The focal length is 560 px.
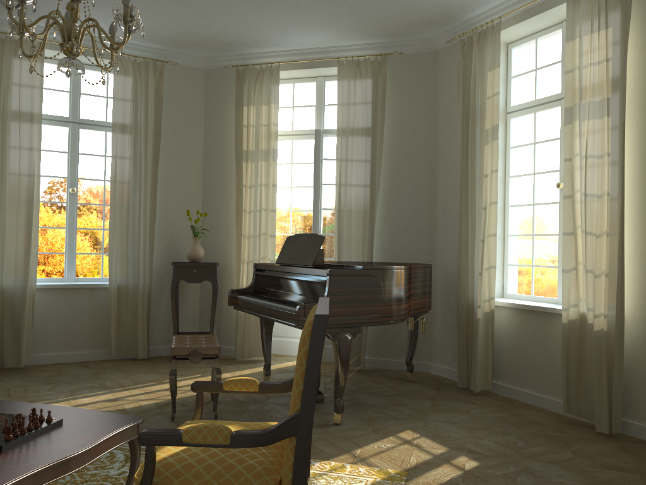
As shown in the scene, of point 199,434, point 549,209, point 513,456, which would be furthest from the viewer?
point 549,209

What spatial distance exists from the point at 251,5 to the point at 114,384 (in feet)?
12.4

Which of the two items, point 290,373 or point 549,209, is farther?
point 290,373

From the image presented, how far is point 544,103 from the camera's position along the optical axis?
5.22 metres

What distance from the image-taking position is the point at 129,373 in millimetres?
5679

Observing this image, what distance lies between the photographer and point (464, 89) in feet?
17.8

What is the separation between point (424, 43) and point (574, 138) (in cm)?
232

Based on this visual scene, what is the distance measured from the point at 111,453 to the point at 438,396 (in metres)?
2.83

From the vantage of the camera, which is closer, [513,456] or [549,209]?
[513,456]

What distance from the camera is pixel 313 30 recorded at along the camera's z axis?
589 centimetres

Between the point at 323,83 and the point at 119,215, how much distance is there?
9.35 feet

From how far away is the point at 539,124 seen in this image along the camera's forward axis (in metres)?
5.26

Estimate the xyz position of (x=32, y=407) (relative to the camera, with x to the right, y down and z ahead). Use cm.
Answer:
(-143, 81, 275)

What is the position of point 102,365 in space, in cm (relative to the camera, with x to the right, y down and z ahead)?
(-238, 132, 604)

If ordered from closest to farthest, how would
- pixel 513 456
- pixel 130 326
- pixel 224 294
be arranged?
pixel 513 456
pixel 130 326
pixel 224 294

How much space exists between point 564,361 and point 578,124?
6.08ft

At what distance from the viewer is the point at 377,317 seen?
4269 millimetres

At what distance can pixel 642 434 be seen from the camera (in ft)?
13.1

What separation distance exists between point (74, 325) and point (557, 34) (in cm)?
575

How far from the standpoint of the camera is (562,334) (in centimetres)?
437

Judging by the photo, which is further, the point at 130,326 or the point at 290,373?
the point at 130,326

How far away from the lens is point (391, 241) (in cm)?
621

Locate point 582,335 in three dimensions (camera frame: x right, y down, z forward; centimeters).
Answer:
(203, 72, 437)
